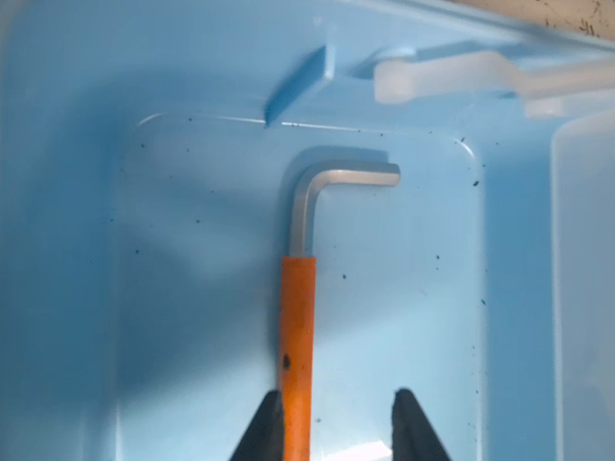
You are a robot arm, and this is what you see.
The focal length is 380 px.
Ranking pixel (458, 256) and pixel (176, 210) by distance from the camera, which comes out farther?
pixel (458, 256)

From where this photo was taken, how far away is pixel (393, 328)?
~0.147 m

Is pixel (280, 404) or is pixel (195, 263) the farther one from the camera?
pixel (195, 263)

